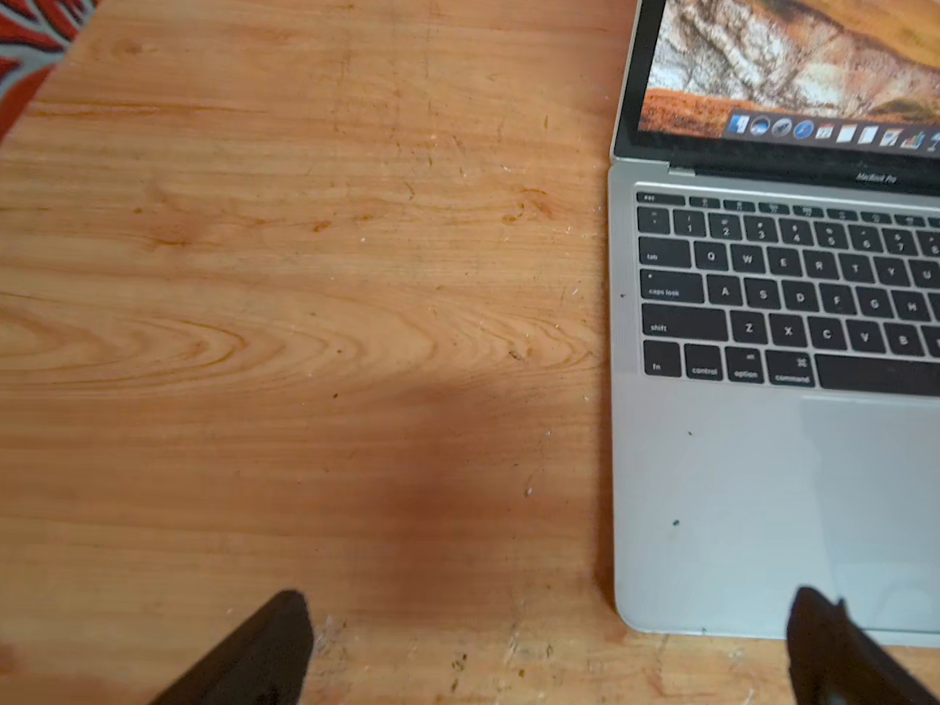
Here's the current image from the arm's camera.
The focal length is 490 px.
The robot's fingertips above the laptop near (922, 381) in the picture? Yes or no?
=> no
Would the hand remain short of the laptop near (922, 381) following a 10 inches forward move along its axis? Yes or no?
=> no
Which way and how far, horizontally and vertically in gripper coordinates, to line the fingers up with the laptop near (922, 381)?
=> right 7.0 inches and down 1.2 inches
